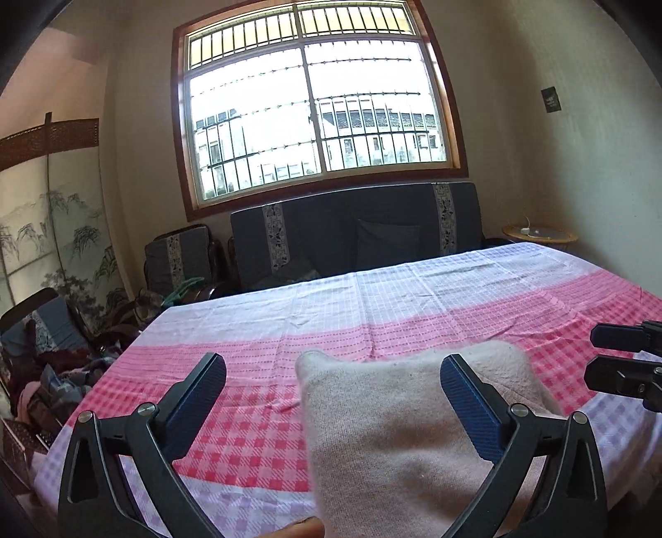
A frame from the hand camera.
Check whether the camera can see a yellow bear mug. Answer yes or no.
No
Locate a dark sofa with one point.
352,232
